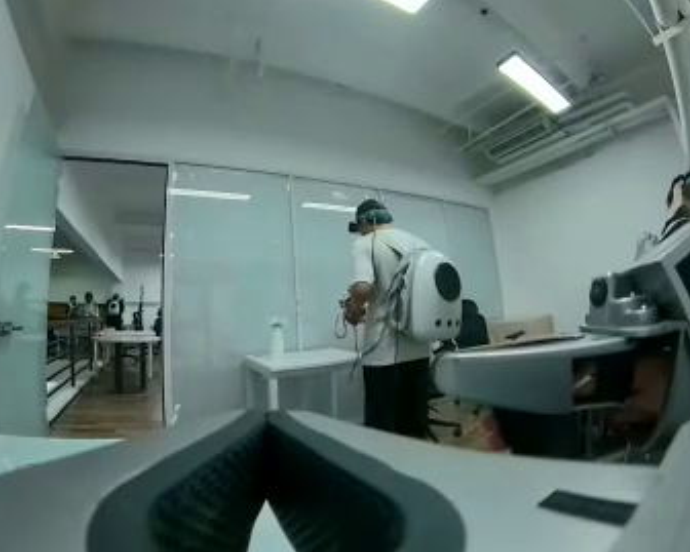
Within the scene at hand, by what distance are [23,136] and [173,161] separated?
3.999ft

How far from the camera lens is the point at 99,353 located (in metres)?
3.892

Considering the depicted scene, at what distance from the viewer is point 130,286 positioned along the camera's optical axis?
146.64 inches

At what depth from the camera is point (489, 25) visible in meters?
2.371

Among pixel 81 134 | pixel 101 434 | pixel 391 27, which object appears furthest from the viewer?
pixel 391 27

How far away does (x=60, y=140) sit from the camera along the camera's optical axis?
5.226ft

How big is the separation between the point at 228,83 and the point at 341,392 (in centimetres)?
306.6

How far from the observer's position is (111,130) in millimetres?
1848

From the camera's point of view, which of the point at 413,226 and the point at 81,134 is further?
the point at 413,226

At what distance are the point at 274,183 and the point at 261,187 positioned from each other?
130 mm

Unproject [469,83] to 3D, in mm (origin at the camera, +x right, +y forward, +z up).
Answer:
(1495, 3180, 2112)

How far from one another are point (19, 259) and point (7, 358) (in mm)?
538

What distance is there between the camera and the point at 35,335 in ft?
4.209

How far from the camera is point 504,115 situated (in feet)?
12.788

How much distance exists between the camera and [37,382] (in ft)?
4.171

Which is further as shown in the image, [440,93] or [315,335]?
[440,93]

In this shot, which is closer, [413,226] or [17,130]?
[17,130]

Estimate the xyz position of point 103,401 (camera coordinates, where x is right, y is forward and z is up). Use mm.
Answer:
(-2637, 2714, -1512)

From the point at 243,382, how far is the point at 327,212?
170.2cm

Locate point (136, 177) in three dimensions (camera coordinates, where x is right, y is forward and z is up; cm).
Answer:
(-182.0, 225.7, 88.7)

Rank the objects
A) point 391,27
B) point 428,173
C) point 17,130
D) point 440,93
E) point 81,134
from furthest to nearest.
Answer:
point 428,173 > point 440,93 > point 391,27 > point 81,134 > point 17,130

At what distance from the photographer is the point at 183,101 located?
2.225 m

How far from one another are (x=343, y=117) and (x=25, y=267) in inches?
128.02
